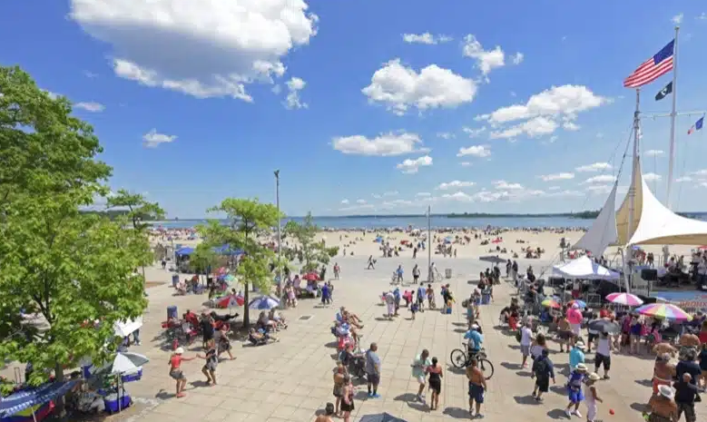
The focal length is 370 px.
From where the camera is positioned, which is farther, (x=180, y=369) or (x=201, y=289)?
(x=201, y=289)

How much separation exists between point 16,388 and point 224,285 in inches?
542

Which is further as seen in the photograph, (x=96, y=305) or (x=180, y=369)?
(x=180, y=369)

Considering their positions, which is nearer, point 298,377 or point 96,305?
point 96,305

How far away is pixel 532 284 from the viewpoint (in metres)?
20.5

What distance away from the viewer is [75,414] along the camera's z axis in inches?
373

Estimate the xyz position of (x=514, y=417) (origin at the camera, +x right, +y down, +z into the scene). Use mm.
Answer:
(3833, 4917, 8536)

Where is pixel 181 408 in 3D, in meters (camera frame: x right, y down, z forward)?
(-4.36, 5.04, 9.48)

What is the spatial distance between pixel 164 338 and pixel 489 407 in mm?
12799

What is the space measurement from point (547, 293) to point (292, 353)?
51.2ft

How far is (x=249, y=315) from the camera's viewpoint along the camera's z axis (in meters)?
18.0

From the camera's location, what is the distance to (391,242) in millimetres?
66571

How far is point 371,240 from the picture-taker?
72.1 m

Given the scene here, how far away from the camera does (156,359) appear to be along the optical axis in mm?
13032

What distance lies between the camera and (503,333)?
14880mm

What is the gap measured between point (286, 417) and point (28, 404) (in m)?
5.03

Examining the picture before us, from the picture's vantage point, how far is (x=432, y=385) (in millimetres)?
8809

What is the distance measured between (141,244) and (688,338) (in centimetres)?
1643

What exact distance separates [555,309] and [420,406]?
979 centimetres

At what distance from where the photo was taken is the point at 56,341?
7.34 m

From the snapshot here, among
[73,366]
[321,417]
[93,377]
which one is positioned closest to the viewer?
[321,417]

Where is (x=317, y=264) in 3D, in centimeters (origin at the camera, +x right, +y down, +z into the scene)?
(-258, 391, 2679)

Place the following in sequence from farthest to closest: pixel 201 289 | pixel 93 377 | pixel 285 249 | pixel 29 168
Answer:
pixel 285 249 > pixel 201 289 > pixel 29 168 > pixel 93 377
